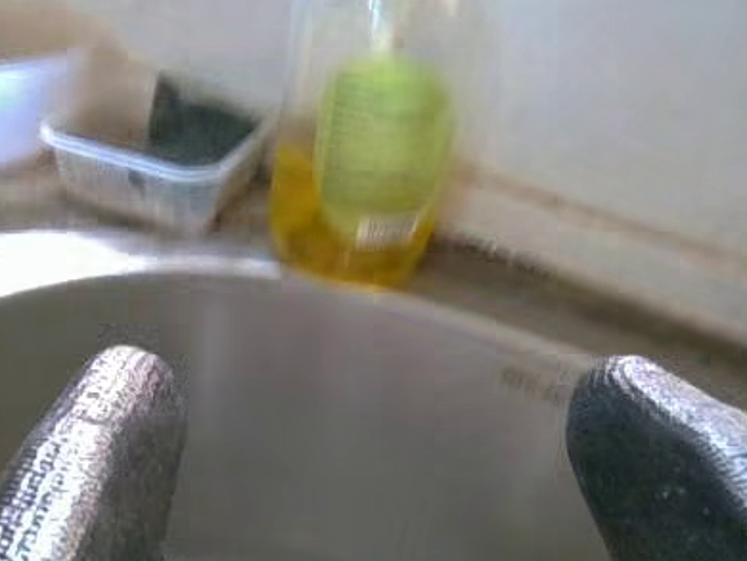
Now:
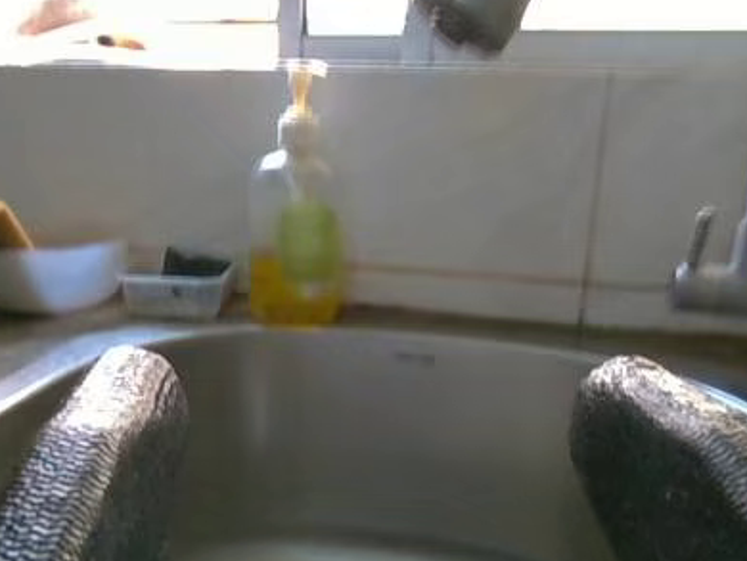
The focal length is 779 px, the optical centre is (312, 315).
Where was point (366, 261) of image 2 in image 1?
[495, 169]
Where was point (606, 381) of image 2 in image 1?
on the gripper
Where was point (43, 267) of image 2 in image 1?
out of view
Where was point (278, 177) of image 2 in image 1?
out of view
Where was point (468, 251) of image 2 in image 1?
[694, 199]
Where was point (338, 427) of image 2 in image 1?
[378, 450]
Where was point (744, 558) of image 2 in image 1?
on the gripper
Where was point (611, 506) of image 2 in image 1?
on the gripper
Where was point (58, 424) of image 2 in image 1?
on the gripper
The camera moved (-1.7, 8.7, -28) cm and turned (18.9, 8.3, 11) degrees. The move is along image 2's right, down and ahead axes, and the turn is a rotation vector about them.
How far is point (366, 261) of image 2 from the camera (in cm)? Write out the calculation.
Same point in image 1: (495, 169)
Lens distortion: small
Without the rotation = (495, 169) rotated by (-18.9, -8.3, -11) degrees = (372, 407)
Disparity in y = 407 − 261 = 146 px
Pixels from centre = 407 − 315 = 92 px
Depth = (focal length × move down − pixels from centre × move ahead) / disparity = (779 × 8.7 − 92 × (-28)) / 146 = (6777.3 − (-2576)) / 146 = 9353.3 / 146 = 64.1 cm
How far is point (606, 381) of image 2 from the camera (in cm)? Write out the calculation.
Same point in image 1: it moves with the camera, so can't triangulate
Estimated depth ≈ 9.4 cm
